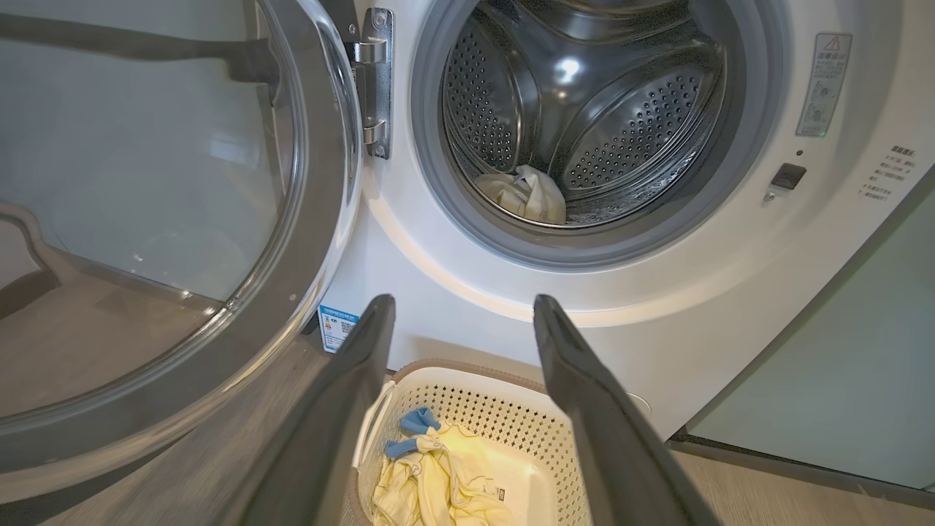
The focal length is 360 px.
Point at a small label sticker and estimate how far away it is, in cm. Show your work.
Pixel: (833, 44)
Edge pixels: (813, 136), (835, 33)
Apparent size = √((835 − 813)² + (136 − 33)²) = 105 px
Real size ≈ 8.0 cm
Distance = focal length × real size / apparent size = 360 × 8.0 / 105 = 27.4 cm
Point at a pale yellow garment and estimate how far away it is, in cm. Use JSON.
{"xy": [424, 497], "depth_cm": 43.7}
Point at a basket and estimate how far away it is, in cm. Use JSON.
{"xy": [485, 400], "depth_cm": 52.3}
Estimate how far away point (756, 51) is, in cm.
27.0
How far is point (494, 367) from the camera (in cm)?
54.4
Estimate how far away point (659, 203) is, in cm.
38.8
